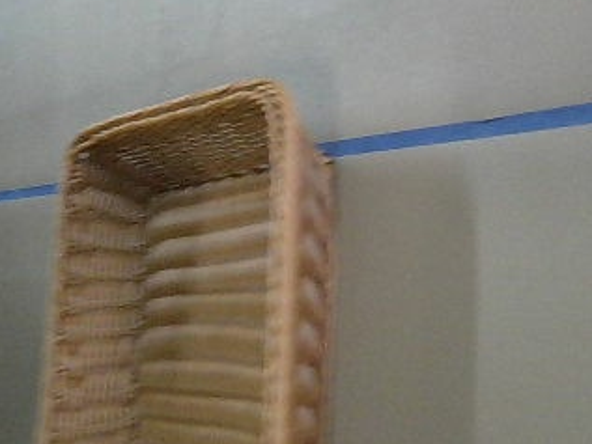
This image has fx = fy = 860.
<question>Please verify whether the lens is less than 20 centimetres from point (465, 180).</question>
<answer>No.</answer>
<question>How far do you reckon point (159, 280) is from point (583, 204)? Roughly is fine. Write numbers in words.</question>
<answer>Thirty-two centimetres.</answer>
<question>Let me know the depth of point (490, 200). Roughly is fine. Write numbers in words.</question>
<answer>Forty-four centimetres.</answer>
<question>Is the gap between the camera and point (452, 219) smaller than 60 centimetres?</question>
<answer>Yes.</answer>
